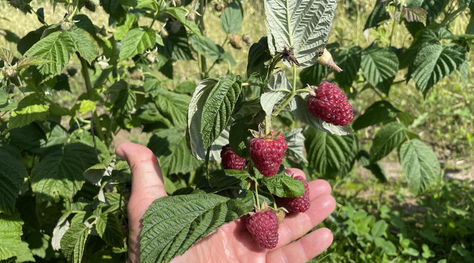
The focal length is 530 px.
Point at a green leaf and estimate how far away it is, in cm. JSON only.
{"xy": [197, 122], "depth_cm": 29.1}
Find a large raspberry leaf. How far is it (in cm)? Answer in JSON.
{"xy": [211, 115], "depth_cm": 27.2}
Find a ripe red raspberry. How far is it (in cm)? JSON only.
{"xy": [330, 105], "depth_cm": 27.7}
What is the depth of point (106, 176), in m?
0.37
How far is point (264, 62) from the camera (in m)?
0.29
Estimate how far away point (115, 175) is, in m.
0.38
